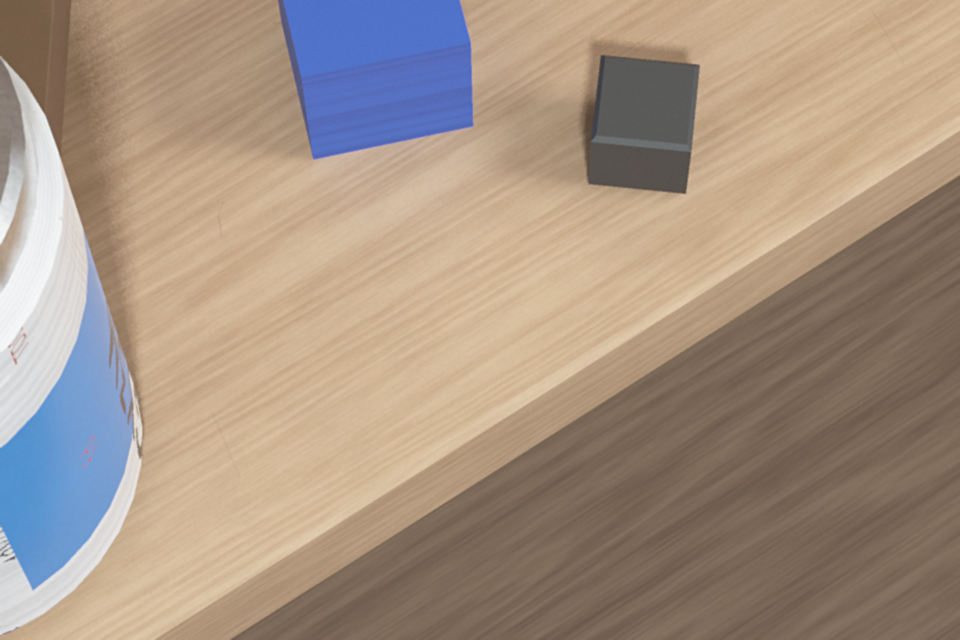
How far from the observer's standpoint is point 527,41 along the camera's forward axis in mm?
592

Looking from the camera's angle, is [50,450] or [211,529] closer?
[50,450]

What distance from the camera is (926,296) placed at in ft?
5.125

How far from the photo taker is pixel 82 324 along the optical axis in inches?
18.65

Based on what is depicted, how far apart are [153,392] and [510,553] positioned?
95.1cm

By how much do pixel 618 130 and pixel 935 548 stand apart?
0.979 meters

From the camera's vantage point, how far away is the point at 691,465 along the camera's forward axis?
1.519m

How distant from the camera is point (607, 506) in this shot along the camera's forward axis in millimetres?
1509

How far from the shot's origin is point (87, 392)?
487 mm

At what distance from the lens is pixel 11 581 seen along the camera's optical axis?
51.0 centimetres

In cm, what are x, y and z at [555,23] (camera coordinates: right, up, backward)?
(1.7, 6.6, -59.4)

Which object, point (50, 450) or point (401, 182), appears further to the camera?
point (401, 182)

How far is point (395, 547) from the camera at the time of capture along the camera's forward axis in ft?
4.923

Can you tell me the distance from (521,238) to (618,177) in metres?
0.024

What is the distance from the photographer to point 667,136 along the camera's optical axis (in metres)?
0.558

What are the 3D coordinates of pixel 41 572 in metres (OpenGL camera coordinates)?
(-0.085, -0.049, -0.515)

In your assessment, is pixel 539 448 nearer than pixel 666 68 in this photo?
No

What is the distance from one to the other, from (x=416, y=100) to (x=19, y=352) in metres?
0.147

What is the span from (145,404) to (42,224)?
116 millimetres

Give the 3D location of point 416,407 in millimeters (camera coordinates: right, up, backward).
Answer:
(-13, -18, -556)

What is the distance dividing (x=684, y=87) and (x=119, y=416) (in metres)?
0.139

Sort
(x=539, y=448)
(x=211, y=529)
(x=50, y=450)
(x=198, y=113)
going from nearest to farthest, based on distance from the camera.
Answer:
1. (x=50, y=450)
2. (x=211, y=529)
3. (x=198, y=113)
4. (x=539, y=448)

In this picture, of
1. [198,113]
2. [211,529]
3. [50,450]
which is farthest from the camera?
[198,113]
